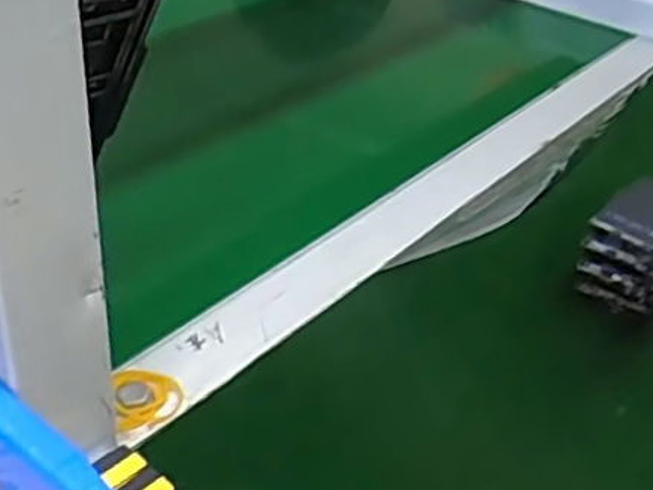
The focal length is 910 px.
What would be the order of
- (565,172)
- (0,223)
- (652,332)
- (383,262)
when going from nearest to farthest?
(0,223) < (652,332) < (383,262) < (565,172)

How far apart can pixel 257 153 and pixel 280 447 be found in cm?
81.7

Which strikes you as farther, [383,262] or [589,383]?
[383,262]

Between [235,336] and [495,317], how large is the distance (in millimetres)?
129

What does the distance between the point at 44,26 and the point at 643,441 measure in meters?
0.305

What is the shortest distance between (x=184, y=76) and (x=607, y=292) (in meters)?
0.811

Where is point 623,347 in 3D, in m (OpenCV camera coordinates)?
(0.148, 0.051, 0.445)

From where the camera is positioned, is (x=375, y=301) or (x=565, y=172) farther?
(x=565, y=172)

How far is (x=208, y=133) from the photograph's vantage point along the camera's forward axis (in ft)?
3.865

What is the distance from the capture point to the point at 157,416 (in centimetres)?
39.9

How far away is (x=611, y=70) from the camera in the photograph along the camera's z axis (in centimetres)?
70.7

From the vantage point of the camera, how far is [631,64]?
2.372 feet

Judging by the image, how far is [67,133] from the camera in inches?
11.50

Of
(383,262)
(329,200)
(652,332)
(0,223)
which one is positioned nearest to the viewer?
(0,223)

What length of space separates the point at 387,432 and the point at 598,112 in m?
0.361

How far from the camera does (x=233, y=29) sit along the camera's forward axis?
1.124m

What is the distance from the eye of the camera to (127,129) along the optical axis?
1.191 m

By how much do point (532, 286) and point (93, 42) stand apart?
24.7cm

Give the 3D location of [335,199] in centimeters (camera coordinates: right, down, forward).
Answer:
(1.1, -5.7, 113.0)

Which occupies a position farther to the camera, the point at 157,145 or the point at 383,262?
the point at 157,145

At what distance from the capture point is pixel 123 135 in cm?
119.5

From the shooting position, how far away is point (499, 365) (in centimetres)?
42.6

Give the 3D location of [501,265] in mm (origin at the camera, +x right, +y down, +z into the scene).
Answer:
(96, 11, 494)
